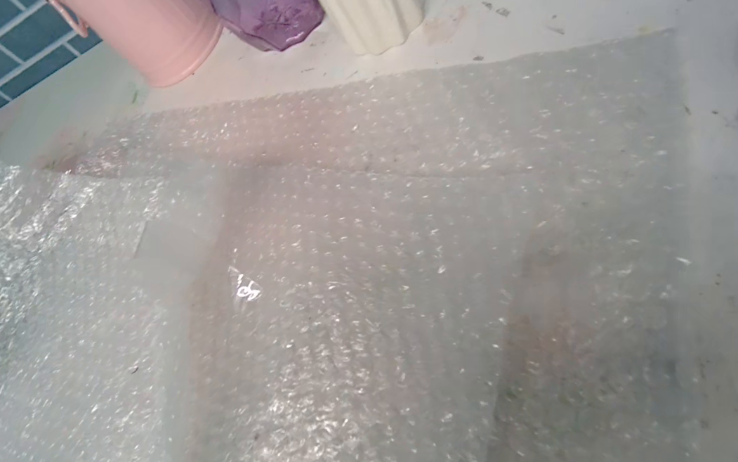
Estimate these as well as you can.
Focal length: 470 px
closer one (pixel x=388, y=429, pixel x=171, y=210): pixel x=388, y=429
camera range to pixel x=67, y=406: 29.3 cm
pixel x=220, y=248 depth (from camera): 29.5 cm
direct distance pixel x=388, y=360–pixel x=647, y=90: 16.9 cm
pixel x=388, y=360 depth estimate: 22.3 cm
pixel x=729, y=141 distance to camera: 20.9 cm
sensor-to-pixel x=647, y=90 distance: 23.1 cm
